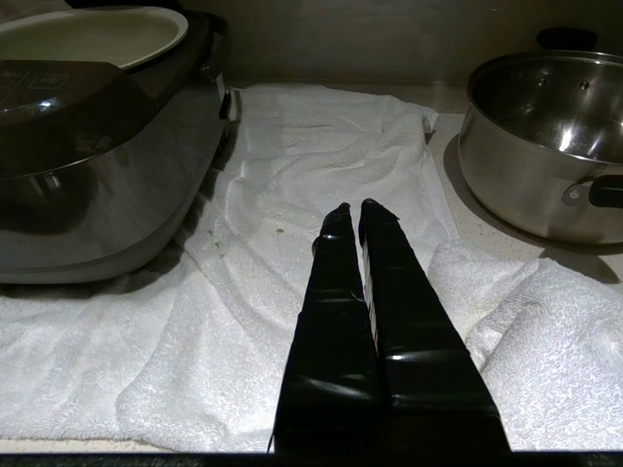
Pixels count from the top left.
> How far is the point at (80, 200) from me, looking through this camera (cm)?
Looks like 30.4 cm.
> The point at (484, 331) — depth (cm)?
Estimated at 31.1 cm.
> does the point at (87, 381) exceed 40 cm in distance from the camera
no
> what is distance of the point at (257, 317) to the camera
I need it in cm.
The point at (257, 317) sits about 36.1 cm away.
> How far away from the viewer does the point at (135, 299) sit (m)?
That's 0.383 m.
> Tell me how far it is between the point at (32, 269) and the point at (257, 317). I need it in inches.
About 7.2 in, straight-line.
